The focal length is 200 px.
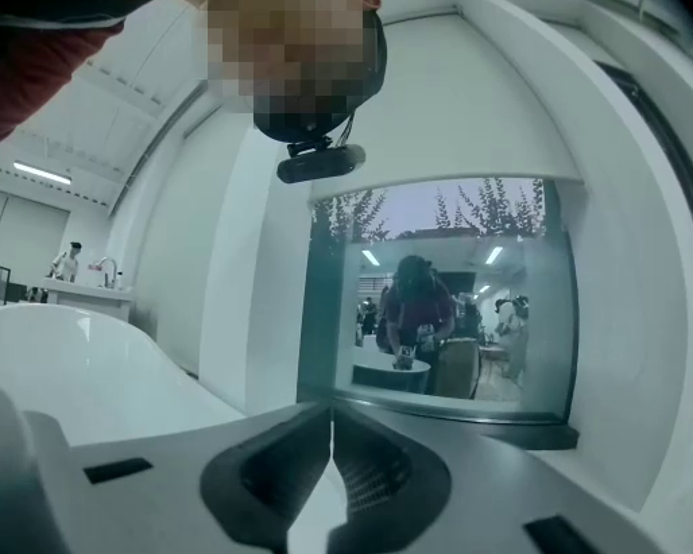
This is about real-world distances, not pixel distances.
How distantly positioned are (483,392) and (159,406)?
3.459 feet

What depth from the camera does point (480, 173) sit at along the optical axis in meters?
0.435

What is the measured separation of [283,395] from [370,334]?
39.6 cm

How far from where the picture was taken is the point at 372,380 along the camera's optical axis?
723mm

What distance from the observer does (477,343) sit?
60.4 centimetres

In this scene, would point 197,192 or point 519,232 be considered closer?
point 519,232

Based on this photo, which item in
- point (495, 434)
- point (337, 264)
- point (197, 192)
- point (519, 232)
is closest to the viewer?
point (495, 434)

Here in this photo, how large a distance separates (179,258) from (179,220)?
30.7cm

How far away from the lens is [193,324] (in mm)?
761

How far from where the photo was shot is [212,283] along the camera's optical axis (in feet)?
1.603

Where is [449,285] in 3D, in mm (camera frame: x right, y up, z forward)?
(361, -23, 670)

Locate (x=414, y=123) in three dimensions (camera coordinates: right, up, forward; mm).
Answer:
(209, 473, 540)

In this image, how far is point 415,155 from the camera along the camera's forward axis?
0.511 meters

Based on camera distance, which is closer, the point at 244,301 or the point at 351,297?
the point at 244,301

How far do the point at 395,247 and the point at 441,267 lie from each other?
18.4cm

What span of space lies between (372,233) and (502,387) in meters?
0.729

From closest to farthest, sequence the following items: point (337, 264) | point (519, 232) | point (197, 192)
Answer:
point (519, 232) < point (337, 264) < point (197, 192)

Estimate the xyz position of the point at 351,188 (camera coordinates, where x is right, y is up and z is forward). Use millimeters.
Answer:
(15, 257, 567)

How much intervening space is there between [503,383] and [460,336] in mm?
234

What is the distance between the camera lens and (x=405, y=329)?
2.342 ft

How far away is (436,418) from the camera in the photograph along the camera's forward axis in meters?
0.492

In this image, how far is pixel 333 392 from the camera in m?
0.699

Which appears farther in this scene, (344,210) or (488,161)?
(344,210)
